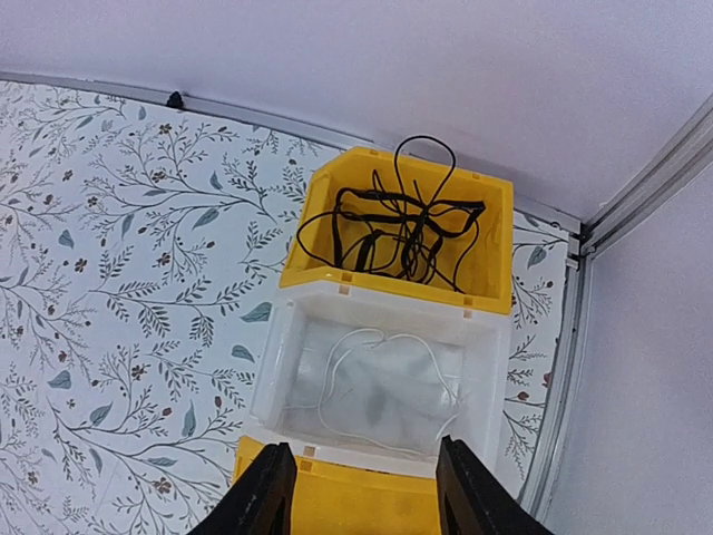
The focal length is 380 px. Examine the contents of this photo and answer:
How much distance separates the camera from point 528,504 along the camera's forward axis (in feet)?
0.93

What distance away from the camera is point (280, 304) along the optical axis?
0.29 m

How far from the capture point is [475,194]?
315 mm

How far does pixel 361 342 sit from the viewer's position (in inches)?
12.63

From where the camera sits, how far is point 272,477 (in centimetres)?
7.7

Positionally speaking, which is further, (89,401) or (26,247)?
(26,247)

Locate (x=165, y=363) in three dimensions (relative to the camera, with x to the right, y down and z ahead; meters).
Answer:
(-0.174, 0.089, 0.306)

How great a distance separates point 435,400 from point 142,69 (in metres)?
0.55

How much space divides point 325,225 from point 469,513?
0.29 m

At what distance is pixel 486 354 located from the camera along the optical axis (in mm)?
262

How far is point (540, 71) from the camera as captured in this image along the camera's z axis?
0.27 metres

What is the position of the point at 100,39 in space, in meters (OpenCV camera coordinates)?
(-0.362, -0.318, 0.384)

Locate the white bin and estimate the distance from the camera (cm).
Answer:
(273,357), 27.6 cm

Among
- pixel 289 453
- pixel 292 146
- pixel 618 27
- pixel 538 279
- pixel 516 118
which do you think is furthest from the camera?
pixel 292 146

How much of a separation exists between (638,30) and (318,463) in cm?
38.6

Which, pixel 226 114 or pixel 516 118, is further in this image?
pixel 226 114

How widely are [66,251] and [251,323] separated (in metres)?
0.24

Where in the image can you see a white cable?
(324, 385)

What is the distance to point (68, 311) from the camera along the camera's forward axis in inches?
12.43
